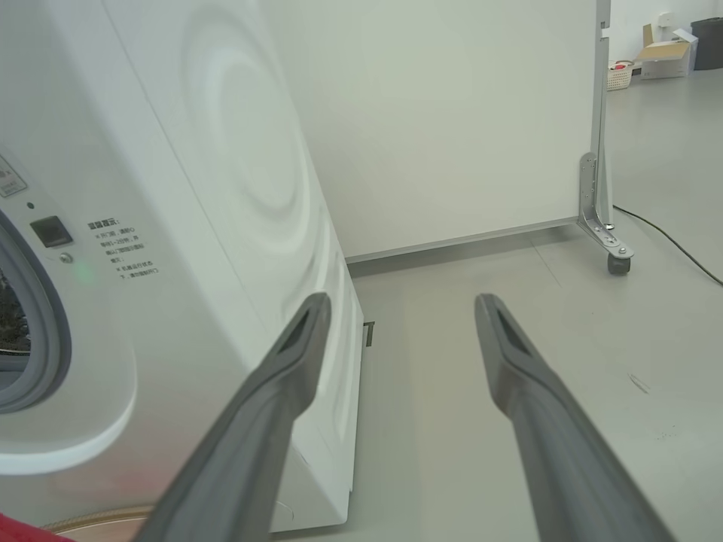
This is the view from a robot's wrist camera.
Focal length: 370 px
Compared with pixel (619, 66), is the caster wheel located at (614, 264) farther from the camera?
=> No
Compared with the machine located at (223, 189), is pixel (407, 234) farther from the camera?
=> Yes
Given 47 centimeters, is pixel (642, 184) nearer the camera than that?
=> No
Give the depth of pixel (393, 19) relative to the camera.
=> 72.2 centimeters
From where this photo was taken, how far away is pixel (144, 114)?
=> 25.5 centimeters
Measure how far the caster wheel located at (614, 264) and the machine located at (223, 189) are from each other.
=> 76.2 centimeters
